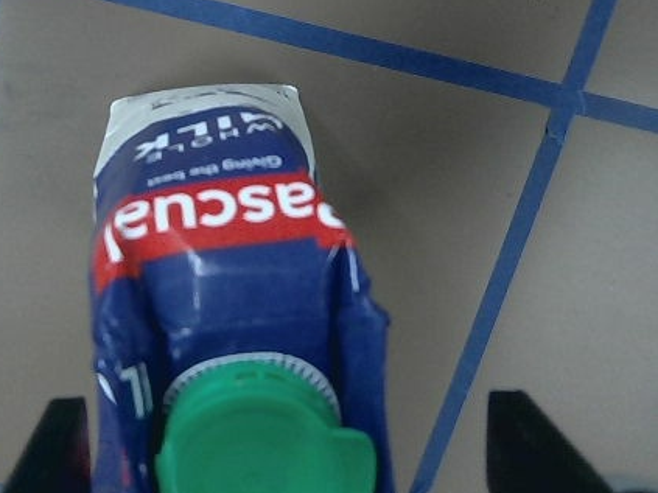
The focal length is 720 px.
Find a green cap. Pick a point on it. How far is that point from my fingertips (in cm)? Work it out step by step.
Where the fingertips would meet: pixel (284, 418), depth ≈ 16.0 cm
Green cap: pixel (260, 454), depth ≈ 11.1 cm
Forward = object depth − fingertip depth = 11.1 − 16.0 = -4.9 cm
Right of the fingertips ≈ -0.7 cm
Down from the fingertips ≈ -1.2 cm
Total distance = √(forward² + right² + down²) = √((-4.9)² + (-0.7)² + (-1.2)²) = 5.1 cm
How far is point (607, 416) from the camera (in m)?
0.338
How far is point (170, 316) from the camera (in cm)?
12.1
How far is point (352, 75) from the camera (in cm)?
28.4
